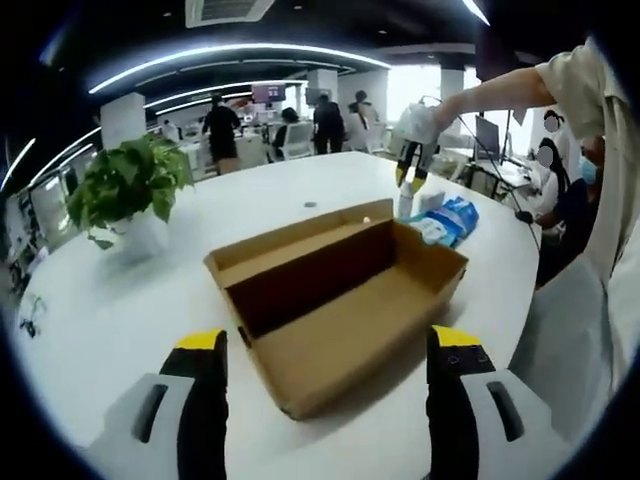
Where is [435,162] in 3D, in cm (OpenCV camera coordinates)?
(141.2, -99.4, 238.6)

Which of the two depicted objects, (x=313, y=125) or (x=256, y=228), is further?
(x=313, y=125)

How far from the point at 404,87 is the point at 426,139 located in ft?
18.731

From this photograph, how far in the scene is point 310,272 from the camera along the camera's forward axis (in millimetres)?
288

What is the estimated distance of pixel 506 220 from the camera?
55.3 cm

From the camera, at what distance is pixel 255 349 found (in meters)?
0.240

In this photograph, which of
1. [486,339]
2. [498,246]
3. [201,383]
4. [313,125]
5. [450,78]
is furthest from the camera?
[450,78]

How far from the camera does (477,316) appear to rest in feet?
0.879

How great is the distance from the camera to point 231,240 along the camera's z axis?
45.5cm

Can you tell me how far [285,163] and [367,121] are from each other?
2658mm

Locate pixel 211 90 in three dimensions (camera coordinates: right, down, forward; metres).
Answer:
(-3.345, -4.259, 4.284)

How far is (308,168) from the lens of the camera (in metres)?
0.938

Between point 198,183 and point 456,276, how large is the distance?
1045 mm

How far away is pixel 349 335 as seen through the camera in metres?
0.263

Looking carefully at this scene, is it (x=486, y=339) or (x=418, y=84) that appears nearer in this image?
(x=486, y=339)

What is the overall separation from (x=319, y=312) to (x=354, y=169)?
2.521ft

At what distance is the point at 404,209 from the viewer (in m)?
0.470

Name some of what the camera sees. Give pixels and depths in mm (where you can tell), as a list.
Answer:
- wipes pack (448, 218): 460 mm
- shoe box (340, 300): 317 mm
- white desk (130, 300)
